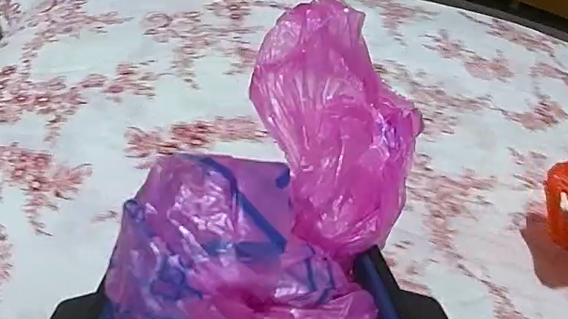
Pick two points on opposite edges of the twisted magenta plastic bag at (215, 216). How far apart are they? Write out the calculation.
Physical size ~ 5.5 cm
Edge pixels: (132, 198), (362, 249)
Size in the image = sqrt((362 - 132)**2 + (249 - 198)**2) = 236 px
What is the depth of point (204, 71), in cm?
24.4
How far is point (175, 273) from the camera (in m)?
0.086
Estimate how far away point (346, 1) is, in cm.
32.0
